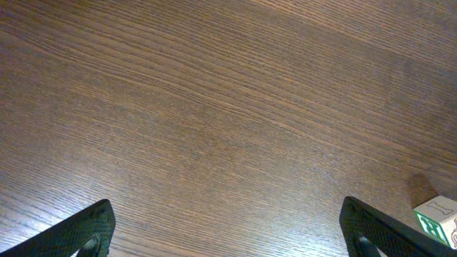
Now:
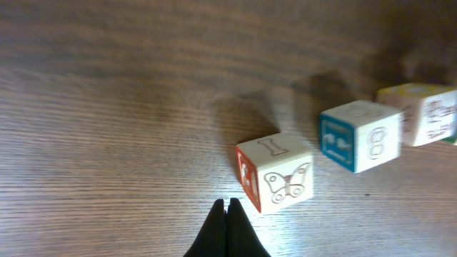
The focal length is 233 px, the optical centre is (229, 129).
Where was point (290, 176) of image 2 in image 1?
out of view
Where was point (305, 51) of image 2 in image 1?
out of view
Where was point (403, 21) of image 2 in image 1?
out of view
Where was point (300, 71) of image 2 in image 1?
out of view
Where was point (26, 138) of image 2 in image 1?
out of view
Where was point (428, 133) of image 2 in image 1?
out of view
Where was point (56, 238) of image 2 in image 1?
out of view
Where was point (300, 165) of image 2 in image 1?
out of view
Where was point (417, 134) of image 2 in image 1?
out of view
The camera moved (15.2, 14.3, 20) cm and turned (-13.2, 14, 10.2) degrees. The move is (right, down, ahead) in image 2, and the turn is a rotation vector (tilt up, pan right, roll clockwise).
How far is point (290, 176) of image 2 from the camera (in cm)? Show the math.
In image 1: out of view, so can't triangulate
Depth ~ 11.7 cm
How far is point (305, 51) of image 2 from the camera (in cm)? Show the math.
In image 1: out of view, so can't triangulate
Depth ~ 13.4 cm
